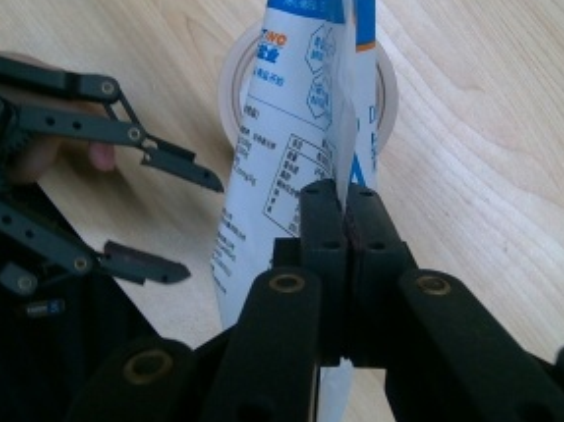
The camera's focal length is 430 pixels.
Looking through the camera, the spot at pixel x=195, y=316 is about 279 mm away.
The z-distance from the camera to the spot at pixel x=16, y=46 is 273 mm.
The picture puts the spot at pixel x=486, y=22 at a depth of 277 mm.
From where the picture was taken, the spot at pixel x=439, y=199 is about 280 mm away.
From the lens, the spot at pixel x=356, y=399 is about 282 mm away.
Relative to the camera, the spot at pixel x=498, y=269 is deeper than the spot at pixel x=18, y=122 by 106 mm.
As the crow flies, the spot at pixel x=486, y=22 to the spot at pixel x=195, y=316 is 274 mm.
